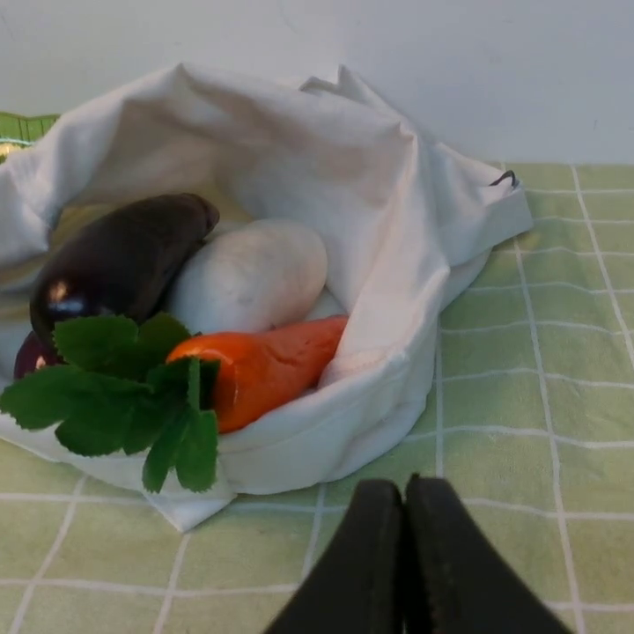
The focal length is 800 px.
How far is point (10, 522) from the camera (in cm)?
32.1
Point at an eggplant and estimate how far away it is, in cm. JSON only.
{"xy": [108, 274], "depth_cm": 30.2}
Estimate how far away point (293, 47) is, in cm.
54.2
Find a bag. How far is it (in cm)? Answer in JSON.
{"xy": [308, 151], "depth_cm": 37.5}
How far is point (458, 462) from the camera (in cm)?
35.7
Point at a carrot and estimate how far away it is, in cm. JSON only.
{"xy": [276, 359], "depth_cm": 30.9}
